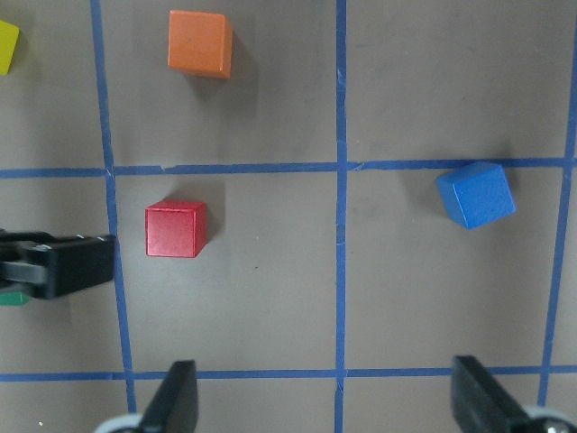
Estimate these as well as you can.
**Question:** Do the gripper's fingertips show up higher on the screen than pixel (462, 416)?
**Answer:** Yes.

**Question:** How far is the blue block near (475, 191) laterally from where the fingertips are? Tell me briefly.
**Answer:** 16.1 centimetres to the right, roughly.

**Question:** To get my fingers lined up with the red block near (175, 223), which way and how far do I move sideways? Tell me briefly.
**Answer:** From here, 12.3 centimetres to the left.

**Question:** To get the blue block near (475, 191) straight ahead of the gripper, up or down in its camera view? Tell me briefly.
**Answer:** Up, in the image.

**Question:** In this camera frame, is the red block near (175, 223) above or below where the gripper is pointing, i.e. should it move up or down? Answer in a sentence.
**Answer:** Move up in the image.

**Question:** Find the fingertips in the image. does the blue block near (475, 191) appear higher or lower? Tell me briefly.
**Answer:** The blue block near (475, 191) is higher in the image.

